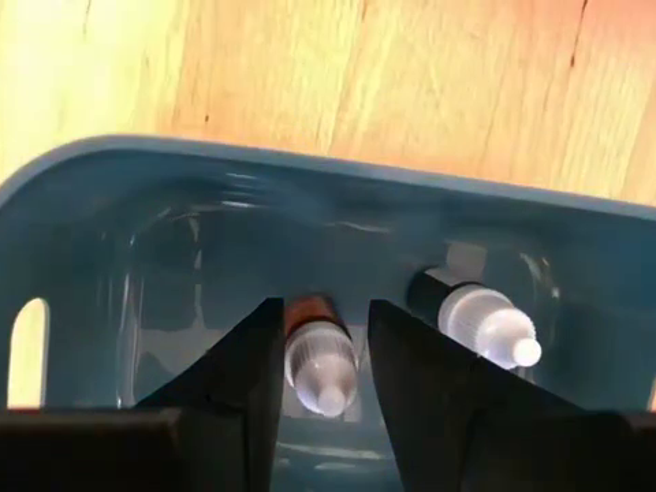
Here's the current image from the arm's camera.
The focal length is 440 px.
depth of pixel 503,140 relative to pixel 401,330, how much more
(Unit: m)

Approximately 0.052 metres.

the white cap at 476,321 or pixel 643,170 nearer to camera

The white cap at 476,321.

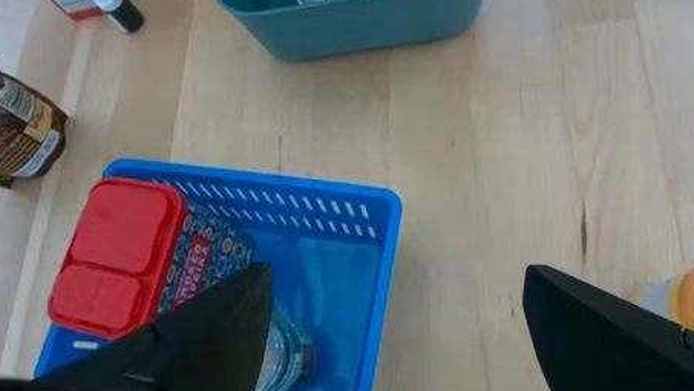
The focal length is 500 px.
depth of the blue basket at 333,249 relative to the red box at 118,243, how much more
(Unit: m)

Approximately 0.066 metres.

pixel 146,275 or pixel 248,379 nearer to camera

Pixel 248,379.

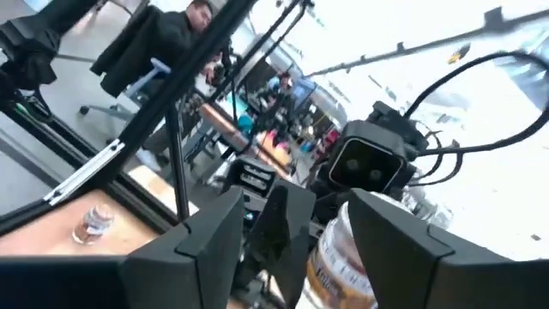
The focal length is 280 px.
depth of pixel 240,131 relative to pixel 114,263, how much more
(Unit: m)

Approximately 1.824 metres.

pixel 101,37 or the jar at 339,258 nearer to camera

The jar at 339,258.

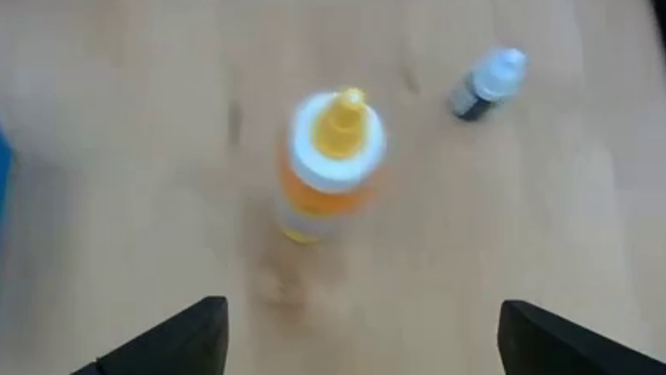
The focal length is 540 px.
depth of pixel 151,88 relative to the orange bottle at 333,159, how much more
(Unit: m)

Approximately 0.097 metres.

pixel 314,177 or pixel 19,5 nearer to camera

Pixel 314,177.

